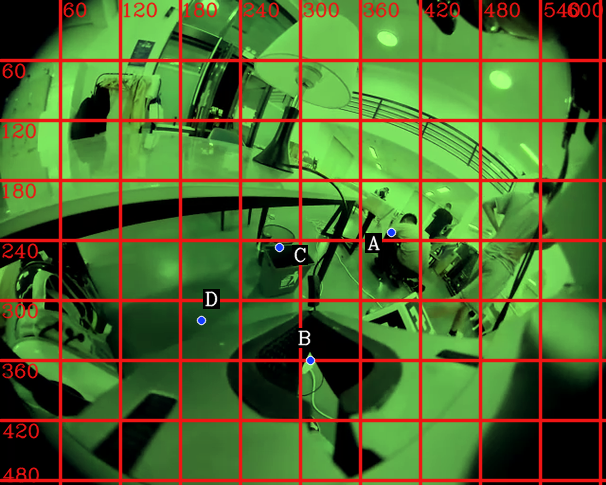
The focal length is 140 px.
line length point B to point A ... 1.44 meters
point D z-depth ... 0.56 meters
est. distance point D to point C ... 0.57 meters
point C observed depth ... 0.83 meters
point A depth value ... 1.45 meters
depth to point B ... 0.59 meters
